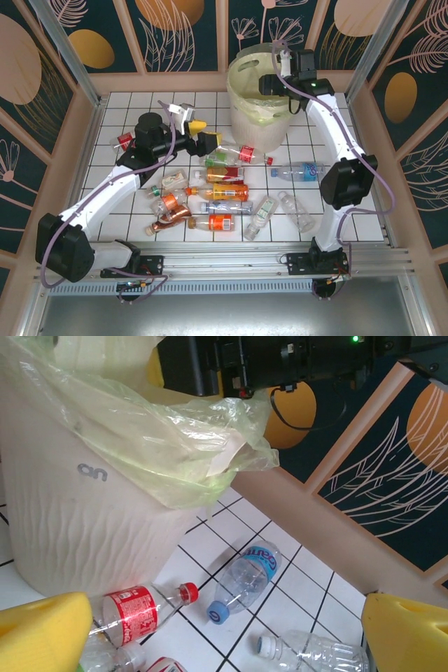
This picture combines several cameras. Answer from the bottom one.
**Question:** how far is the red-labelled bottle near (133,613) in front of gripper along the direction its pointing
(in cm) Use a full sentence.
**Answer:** In the gripper's forward direction, the gap from the tips to the red-labelled bottle near (133,613) measures 16.6 centimetres.

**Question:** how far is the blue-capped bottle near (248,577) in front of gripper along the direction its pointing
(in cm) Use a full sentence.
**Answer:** In the gripper's forward direction, the gap from the tips to the blue-capped bottle near (248,577) measures 28.1 centimetres.

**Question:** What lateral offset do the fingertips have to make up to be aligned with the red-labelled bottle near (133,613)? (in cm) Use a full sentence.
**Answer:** The lateral move that lines the hand up with the red-labelled bottle near (133,613) is 10.9 centimetres to the left.

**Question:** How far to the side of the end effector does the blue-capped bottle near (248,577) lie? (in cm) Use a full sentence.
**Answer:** To be in line with the blue-capped bottle near (248,577), the fingertips should slide 3.9 centimetres to the right.

